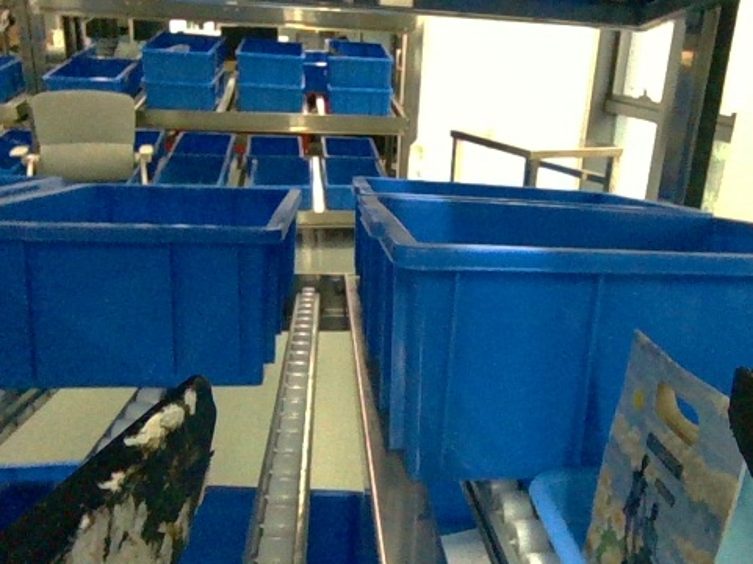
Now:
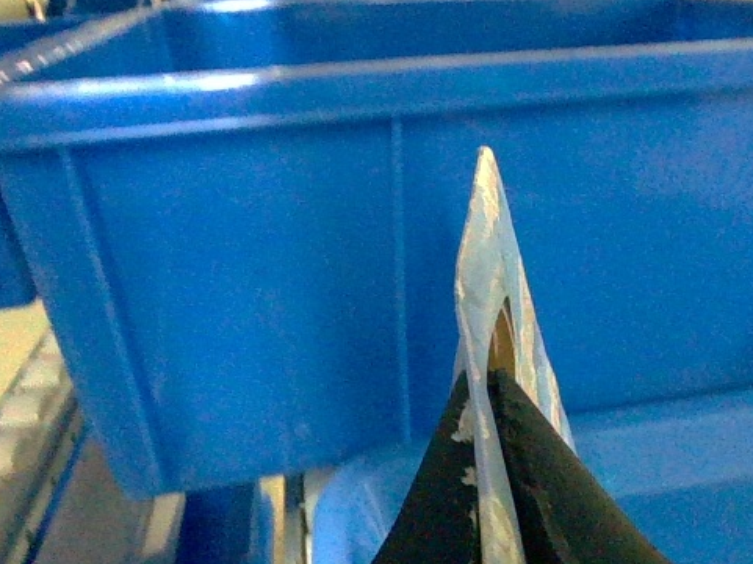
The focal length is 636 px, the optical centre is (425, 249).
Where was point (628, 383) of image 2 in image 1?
hidden
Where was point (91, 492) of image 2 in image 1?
[389, 475]
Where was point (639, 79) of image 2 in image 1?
[718, 268]
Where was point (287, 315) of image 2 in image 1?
[529, 373]
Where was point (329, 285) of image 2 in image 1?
[553, 359]
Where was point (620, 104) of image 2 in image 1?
[707, 279]
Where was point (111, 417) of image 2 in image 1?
[424, 422]
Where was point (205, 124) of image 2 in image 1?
[521, 268]
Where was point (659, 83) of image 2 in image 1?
[728, 271]
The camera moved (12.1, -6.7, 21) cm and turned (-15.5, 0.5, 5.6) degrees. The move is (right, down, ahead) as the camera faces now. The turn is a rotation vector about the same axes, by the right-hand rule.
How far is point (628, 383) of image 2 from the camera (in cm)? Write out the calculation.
Match in image 1: hidden, so can't triangulate
Depth by eye ≈ 29.7 cm
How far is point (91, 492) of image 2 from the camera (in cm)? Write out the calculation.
Match in image 1: (389, 475)
Lens distortion: small
With the camera's turn undone = (389, 475) rotated by (15.5, -0.5, -5.6) degrees = (398, 297)
Parallax in x = 398 − 91 = 307 px
Pixels from centre = 398 − 425 = -27 px
Depth = (focal length × move right − pixels from centre × move ahead) / parallax = (636 × 12.1 − (-27) × 21) / 307 = (7695.6 − (-567)) / 307 = 8262.6 / 307 = 26.9 cm
